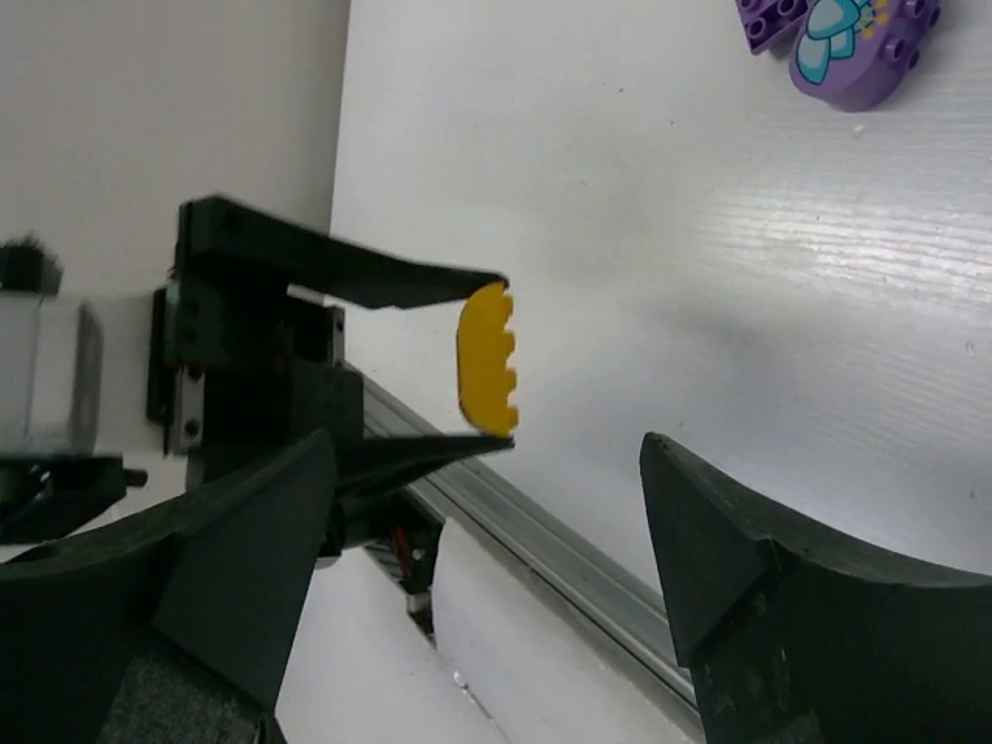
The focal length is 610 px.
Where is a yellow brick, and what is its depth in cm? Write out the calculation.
Pixel: (489, 360)
Edges: (483, 287), (489, 433)
Size in the image = √((489 − 483)² + (433 − 287)²) = 146 px
Real size ≈ 6.1 cm
Depth = focal length × real size ÷ size in the image = 610 × 6.1 ÷ 146 = 25.5 cm
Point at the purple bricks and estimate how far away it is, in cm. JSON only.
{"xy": [843, 39], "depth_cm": 25.3}
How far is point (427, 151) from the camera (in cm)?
57.5
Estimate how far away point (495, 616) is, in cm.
50.6
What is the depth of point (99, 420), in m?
0.20
